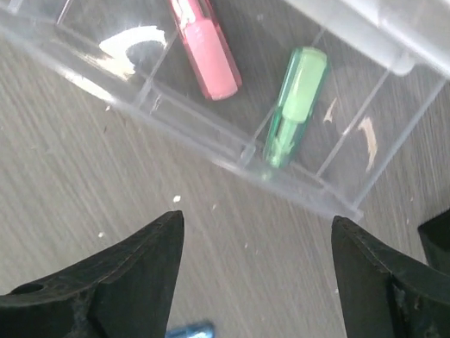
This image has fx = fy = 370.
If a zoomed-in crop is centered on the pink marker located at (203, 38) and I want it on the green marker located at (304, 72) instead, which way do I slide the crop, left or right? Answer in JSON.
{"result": "right"}
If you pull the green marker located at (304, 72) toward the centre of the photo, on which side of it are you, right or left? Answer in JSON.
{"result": "left"}
